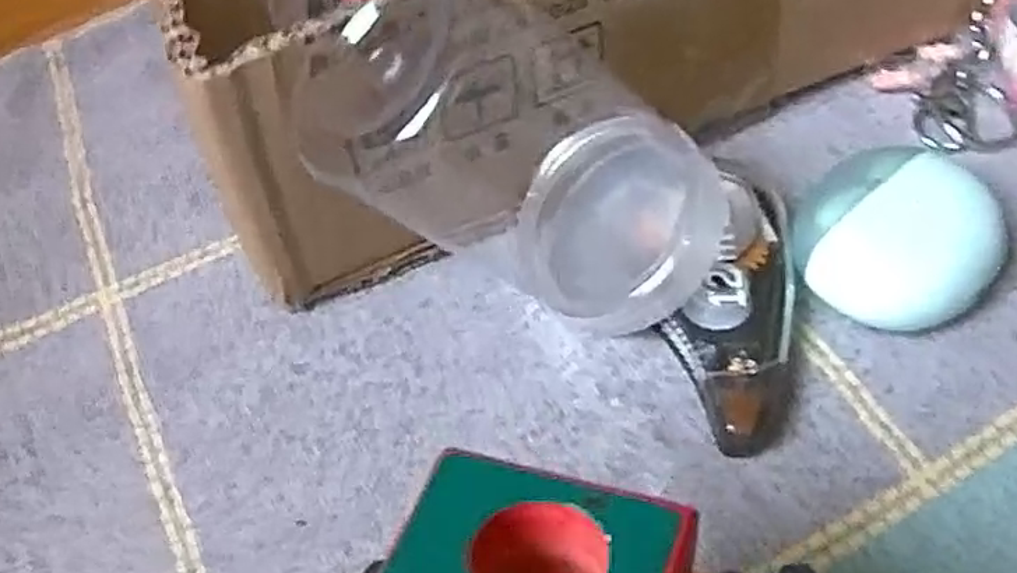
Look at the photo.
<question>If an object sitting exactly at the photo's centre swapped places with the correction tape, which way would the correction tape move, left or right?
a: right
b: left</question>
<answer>b</answer>
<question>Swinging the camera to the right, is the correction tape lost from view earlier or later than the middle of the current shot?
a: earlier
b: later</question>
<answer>b</answer>
